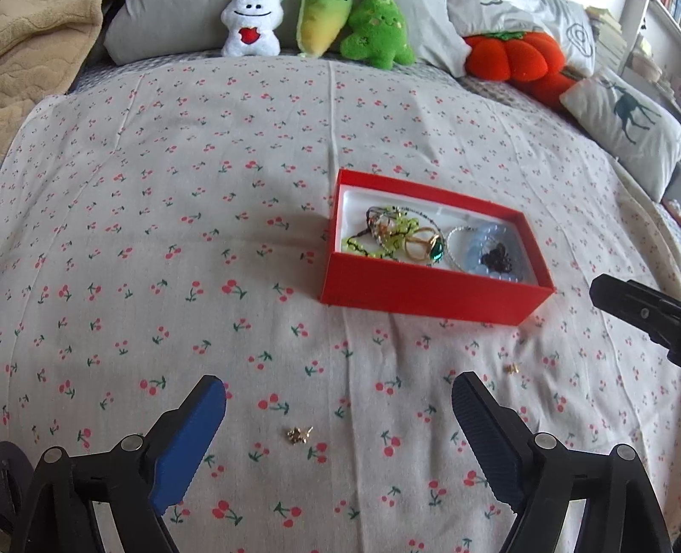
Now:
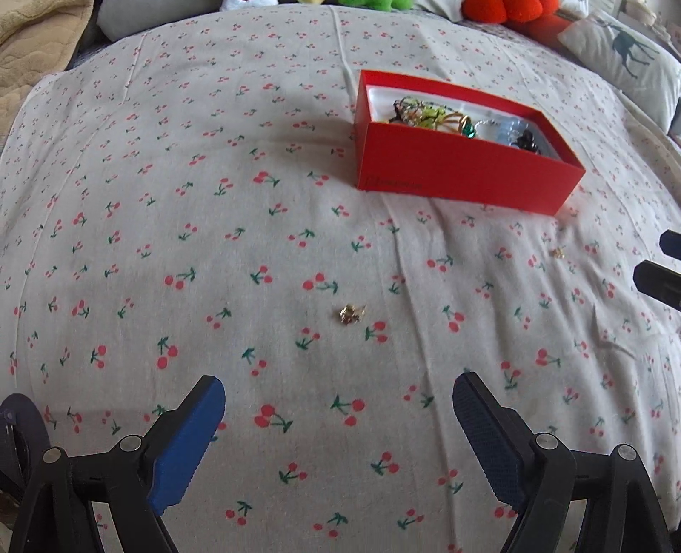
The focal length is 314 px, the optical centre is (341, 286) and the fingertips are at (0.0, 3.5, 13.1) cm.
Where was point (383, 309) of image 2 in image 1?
[327, 431]
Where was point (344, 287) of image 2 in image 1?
[294, 409]
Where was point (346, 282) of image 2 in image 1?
[297, 404]
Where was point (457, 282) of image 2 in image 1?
[401, 406]
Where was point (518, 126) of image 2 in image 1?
[495, 231]
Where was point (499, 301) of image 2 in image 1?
[437, 426]
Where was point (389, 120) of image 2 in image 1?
[358, 234]
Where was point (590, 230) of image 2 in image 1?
[553, 340]
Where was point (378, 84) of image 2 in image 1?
[355, 185]
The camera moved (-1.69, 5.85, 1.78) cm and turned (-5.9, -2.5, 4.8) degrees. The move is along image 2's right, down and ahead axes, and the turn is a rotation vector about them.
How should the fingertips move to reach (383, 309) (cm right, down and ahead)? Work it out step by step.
Match in image 1: (327, 431)
Lens distortion: too large to triangulate
Depth by eye ~ 16.7 cm
Right of the camera = (x - centre x) * depth / focal length = (383 - 341) * 16.7 / 314 = 2.2 cm
Down from the camera = (y - centre y) * depth / focal length = (309 - 286) * 16.7 / 314 = 1.2 cm
From the fingertips = (right, down, depth) - fingertips = (2.2, 1.2, 16.7) - (0.0, 3.5, 13.1) = (2.2, -2.3, 3.6) cm
Between the fingers? no
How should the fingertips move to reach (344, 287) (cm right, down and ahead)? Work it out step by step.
Match in image 1: (294, 409)
Lens distortion: too large to triangulate
Depth by eye ~ 17.2 cm
Right of the camera = (x - centre x) * depth / focal length = (344 - 341) * 17.2 / 314 = 0.2 cm
Down from the camera = (y - centre y) * depth / focal length = (287 - 286) * 17.2 / 314 = 0.1 cm
From the fingertips = (right, down, depth) - fingertips = (0.2, 0.1, 17.2) - (0.0, 3.5, 13.1) = (0.2, -3.4, 4.1) cm
Between the fingers? no
